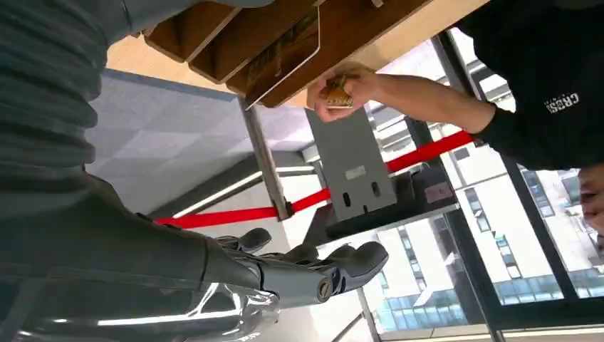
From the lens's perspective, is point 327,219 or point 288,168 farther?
point 288,168

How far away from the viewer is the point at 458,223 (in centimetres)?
312.2

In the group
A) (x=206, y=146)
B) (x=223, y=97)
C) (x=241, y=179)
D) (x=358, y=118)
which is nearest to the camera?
(x=358, y=118)

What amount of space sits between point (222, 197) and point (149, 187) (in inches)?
30.88

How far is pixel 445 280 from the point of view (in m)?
3.58

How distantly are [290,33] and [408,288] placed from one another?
163.14 inches

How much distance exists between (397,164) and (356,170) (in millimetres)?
177

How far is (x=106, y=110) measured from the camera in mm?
1748

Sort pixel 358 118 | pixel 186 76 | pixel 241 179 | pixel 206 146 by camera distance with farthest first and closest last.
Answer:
pixel 241 179 → pixel 206 146 → pixel 358 118 → pixel 186 76

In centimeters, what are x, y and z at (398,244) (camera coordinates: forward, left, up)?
(385.1, -120.0, -89.4)

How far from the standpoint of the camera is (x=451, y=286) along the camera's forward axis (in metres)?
3.57

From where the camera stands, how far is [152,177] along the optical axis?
303.1cm

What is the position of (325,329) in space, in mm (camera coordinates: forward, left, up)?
(3093, -234, -1576)

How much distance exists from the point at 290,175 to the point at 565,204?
266.9 centimetres

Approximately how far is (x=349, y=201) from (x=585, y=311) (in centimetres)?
297.2

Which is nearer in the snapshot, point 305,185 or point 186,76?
point 186,76

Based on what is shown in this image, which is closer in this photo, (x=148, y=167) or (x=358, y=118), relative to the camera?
(x=358, y=118)

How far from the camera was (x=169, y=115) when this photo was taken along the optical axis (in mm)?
2015

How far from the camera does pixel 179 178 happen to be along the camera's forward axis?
3.29 meters

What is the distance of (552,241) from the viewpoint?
273.2 cm

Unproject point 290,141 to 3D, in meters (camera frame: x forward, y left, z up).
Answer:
(3.426, 0.130, 0.354)

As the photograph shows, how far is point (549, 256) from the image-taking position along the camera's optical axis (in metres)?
2.73

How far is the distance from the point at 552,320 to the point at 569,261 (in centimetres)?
55.7
